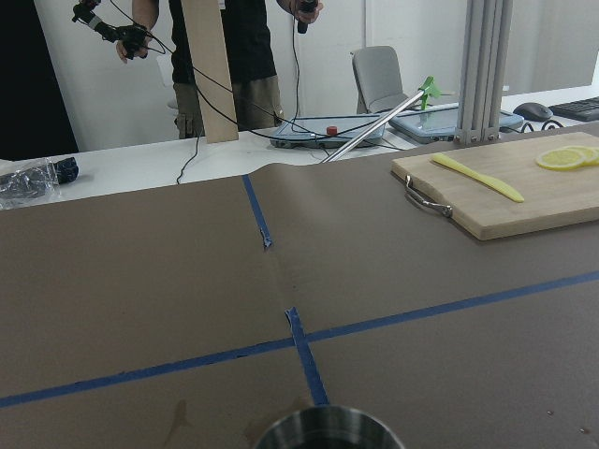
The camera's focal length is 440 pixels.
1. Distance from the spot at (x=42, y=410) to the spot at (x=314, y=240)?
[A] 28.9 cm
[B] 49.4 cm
A
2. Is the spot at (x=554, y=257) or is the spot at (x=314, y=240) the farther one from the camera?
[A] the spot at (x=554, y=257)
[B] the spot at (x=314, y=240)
B
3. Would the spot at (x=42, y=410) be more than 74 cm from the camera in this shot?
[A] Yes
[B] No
B
